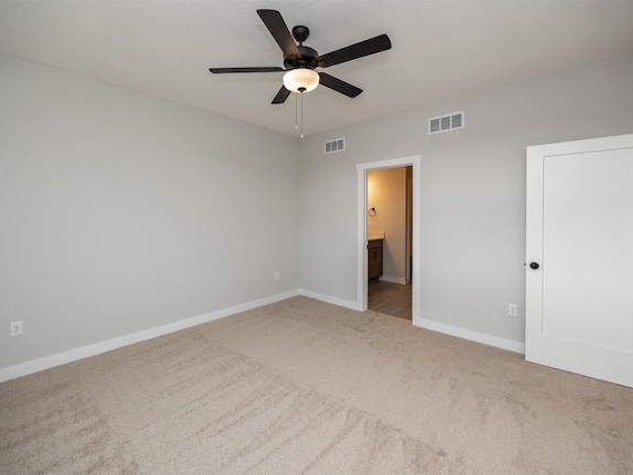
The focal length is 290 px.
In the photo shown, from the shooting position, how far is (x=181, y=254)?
3.65 m

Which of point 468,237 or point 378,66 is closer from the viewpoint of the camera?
point 378,66

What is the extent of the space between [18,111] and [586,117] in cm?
502

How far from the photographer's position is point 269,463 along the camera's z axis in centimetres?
165

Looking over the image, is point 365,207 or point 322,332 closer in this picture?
point 322,332

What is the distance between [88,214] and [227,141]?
74.5 inches

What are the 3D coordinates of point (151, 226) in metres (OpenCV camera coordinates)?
(-1.90, -0.13, 3.38)

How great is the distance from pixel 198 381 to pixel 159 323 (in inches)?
51.4

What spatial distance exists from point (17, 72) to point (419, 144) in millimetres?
4037

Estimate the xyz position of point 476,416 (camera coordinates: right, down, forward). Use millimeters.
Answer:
(1112, 1242, 2023)

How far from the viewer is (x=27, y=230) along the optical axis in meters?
2.59

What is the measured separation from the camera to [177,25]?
212 centimetres

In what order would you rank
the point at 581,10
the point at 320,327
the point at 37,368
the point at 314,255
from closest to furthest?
the point at 581,10, the point at 37,368, the point at 320,327, the point at 314,255

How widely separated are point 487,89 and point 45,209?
179 inches

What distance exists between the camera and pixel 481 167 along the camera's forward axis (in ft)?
10.5

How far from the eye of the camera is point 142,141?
3272 millimetres

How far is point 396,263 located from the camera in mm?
6390

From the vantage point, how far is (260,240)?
14.9 ft

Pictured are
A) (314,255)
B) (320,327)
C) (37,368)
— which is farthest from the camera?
(314,255)

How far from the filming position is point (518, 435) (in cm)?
185

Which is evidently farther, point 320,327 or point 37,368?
point 320,327

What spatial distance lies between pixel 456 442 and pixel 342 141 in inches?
151

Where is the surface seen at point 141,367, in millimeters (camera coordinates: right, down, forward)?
(-1617, 1206, 2711)
